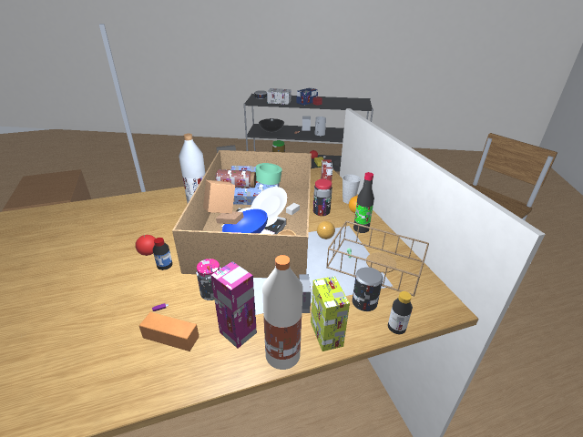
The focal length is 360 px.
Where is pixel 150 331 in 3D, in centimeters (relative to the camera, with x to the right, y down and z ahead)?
(-35.8, 28.9, 90.7)

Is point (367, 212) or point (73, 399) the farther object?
point (367, 212)

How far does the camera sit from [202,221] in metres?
1.333

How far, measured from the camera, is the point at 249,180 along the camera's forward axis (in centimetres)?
135.8

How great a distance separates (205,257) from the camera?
1.098 m

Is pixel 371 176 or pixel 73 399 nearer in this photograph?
pixel 73 399

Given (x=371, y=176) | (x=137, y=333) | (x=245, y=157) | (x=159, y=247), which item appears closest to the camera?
(x=137, y=333)

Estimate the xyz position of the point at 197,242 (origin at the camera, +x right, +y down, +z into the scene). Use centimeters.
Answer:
(-28.2, 7.2, 106.8)

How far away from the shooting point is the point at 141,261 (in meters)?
1.190

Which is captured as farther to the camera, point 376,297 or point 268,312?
point 376,297

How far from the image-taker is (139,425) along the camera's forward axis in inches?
30.35

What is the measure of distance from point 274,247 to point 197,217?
0.362m

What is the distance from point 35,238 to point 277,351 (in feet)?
3.395

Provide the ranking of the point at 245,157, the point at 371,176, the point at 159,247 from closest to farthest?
the point at 159,247 < the point at 371,176 < the point at 245,157

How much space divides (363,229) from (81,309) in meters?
0.949

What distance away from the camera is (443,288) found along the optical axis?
110.3 centimetres

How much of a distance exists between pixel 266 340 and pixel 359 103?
182.3 cm

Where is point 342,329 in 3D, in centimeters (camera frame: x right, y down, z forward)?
(12.5, 27.3, 87.9)

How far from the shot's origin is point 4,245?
4.113ft

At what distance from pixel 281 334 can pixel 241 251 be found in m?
0.348

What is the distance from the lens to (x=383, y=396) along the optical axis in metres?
1.762

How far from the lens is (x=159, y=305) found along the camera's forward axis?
3.349ft

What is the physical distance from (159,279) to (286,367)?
508mm
